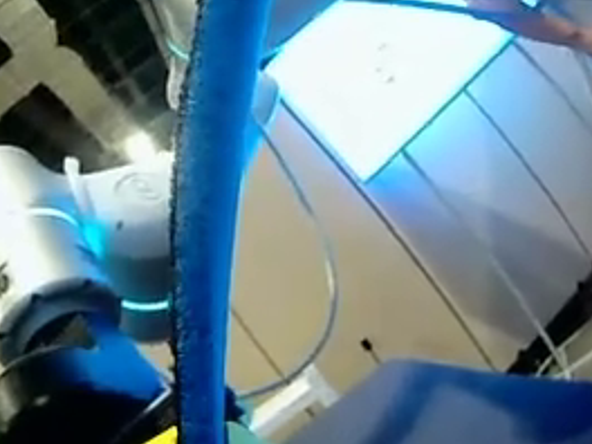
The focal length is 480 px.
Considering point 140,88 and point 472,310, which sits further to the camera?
point 140,88

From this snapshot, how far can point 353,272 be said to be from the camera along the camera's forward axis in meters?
2.118

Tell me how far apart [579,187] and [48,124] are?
222.51 inches

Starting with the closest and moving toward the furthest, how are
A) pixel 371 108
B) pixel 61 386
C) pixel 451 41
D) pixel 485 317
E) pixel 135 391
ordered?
pixel 61 386
pixel 135 391
pixel 451 41
pixel 371 108
pixel 485 317

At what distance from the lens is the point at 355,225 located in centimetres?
213.0

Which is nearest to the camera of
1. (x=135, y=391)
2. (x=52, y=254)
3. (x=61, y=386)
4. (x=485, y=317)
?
(x=61, y=386)

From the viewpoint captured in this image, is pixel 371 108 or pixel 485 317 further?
pixel 485 317

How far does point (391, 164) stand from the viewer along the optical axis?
212.1cm

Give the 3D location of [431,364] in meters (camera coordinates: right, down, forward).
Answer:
(0.221, 0.219, 0.708)

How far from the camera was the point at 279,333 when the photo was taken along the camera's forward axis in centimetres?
215.2

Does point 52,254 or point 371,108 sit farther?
point 371,108

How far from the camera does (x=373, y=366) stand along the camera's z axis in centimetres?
206.9

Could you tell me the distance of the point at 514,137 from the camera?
222.5cm

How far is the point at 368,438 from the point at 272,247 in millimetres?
1603

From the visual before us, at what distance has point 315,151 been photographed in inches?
85.34

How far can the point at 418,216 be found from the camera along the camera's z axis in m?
2.102

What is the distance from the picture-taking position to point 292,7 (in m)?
0.317

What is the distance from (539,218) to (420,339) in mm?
871

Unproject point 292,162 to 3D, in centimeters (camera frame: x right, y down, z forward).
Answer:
(-1.2, -27.4, 218.4)

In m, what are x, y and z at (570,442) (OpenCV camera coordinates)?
(0.213, 0.156, 0.283)

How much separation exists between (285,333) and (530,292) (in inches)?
48.19

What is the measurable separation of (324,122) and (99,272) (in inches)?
69.74

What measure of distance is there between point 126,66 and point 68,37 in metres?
0.943
